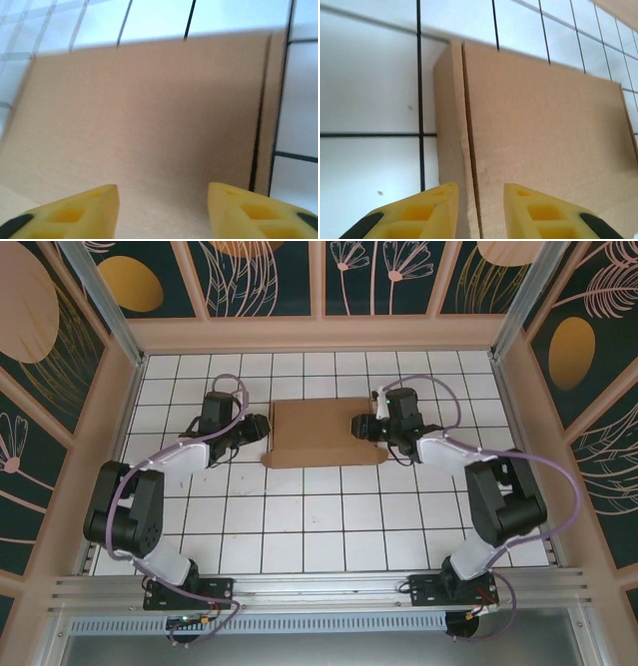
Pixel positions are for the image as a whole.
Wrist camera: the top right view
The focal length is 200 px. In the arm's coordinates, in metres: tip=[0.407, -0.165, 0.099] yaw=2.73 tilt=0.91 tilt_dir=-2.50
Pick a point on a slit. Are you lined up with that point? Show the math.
Slit: at (471, 149)
Spot straight below the gripper: (423, 187)
Error right in the image ≈ 0.017 m
Error up in the image ≈ 0.027 m
Image right, in the arm's axes = (cos(yaw), sin(yaw)) = (cos(2.73), sin(2.73)) = (-0.916, 0.400)
Image up, in the arm's axes = (-sin(yaw), cos(yaw)) = (-0.400, -0.916)
Move = error right * image right + error up * image up = 0.017 * (-0.916, 0.400) + 0.027 * (-0.400, -0.916) = (-0.026, -0.018) m
Target = tip + move = (0.407, -0.165) + (-0.026, -0.018) = (0.381, -0.183) m
Distance to move = sqrt((-0.026)^2 + (-0.018)^2) = 0.032 m
Lined up (within 0.02 m)? 0.032 >= 0.02, so no
